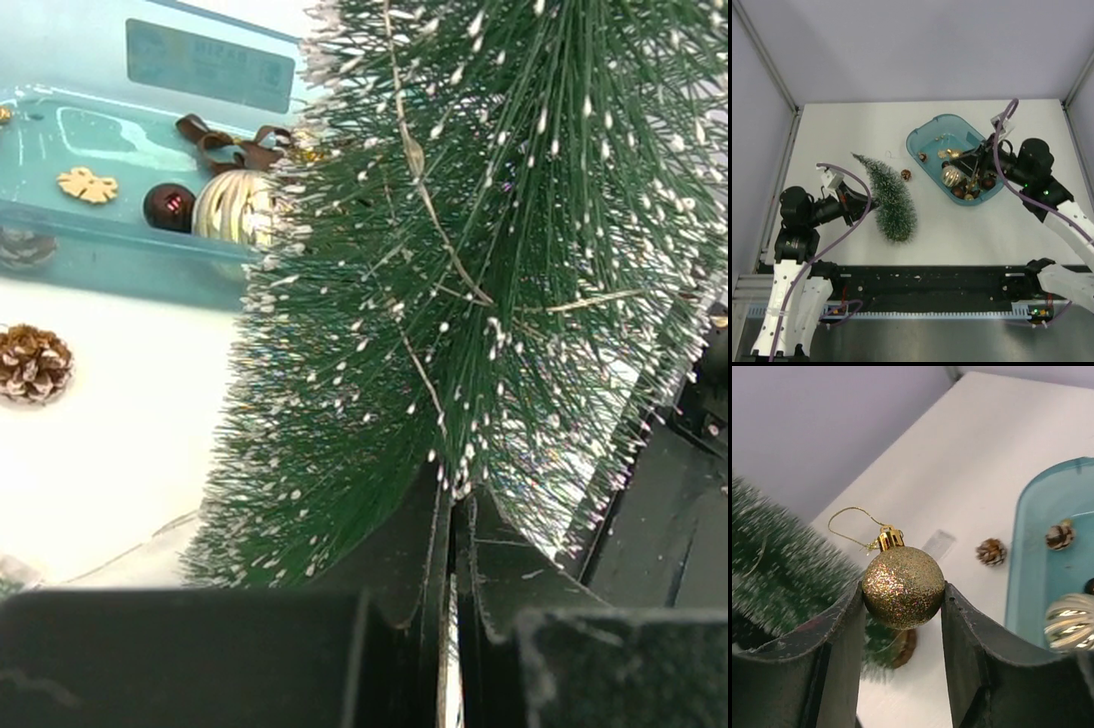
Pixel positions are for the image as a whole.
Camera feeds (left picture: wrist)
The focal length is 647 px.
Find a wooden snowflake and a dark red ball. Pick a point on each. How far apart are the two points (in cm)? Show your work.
Wooden snowflake: pixel (84, 184), depth: about 45.3 cm
Dark red ball: pixel (167, 205), depth: about 43.7 cm
Gap in the image plane: about 6.9 cm
Depth gap = 45.3 - 43.7 = 1.6 cm
Total distance = sqrt(gap in the image plane^2 + depth gap^2) = sqrt(6.9^2 + 1.6^2) = 7.1 cm
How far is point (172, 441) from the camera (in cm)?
38.1
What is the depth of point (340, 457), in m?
0.164
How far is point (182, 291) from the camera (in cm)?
41.5
